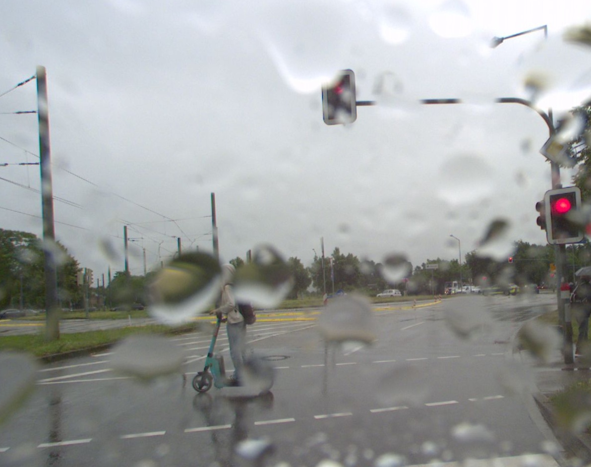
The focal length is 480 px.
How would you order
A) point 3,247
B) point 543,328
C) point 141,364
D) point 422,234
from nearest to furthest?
point 141,364, point 543,328, point 422,234, point 3,247

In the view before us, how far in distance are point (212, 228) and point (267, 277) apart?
30441 mm

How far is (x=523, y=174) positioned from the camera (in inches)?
343

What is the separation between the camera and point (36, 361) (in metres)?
11.2

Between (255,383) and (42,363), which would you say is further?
(42,363)

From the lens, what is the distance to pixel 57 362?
11.6m

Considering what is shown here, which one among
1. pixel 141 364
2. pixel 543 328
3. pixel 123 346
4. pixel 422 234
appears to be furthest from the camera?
pixel 422 234

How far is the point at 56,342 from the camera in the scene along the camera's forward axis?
1458 centimetres

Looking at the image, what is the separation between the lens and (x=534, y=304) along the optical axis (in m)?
8.23

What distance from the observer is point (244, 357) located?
7290 mm

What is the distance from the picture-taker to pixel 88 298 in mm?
37052

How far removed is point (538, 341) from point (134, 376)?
28.2 feet

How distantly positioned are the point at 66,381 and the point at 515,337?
9.72 m

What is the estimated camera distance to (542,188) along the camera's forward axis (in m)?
8.51

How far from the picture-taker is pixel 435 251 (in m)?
44.1

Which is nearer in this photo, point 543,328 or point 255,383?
point 255,383

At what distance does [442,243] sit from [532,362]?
37.2 metres

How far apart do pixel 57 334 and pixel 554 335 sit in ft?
48.7

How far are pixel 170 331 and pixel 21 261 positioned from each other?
72.6 m

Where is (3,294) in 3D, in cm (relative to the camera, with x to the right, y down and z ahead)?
(-4467, 1024, 8629)

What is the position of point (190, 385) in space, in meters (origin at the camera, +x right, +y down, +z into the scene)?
(-1.48, 2.24, 7.34)

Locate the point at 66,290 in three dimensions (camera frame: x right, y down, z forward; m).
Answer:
(-33.87, 9.24, 81.91)
